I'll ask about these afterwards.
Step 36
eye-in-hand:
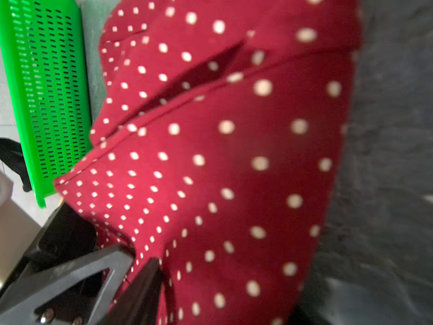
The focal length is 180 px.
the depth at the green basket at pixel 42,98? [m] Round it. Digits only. 0.26
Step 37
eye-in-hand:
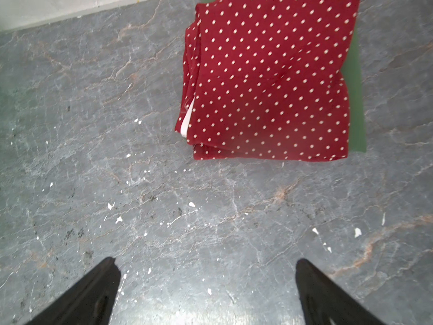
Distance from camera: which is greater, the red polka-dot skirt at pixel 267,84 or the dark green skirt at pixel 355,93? dark green skirt
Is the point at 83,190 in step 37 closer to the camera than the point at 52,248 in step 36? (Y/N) N
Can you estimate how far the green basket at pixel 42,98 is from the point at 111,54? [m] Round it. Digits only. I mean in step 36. 0.22
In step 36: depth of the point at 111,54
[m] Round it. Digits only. 0.14
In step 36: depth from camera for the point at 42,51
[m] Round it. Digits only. 0.25
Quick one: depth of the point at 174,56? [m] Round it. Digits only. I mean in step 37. 0.29
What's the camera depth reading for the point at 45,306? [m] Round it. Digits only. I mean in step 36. 0.11
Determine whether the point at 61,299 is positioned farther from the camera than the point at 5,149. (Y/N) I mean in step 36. N
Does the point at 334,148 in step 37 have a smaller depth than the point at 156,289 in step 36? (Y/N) N
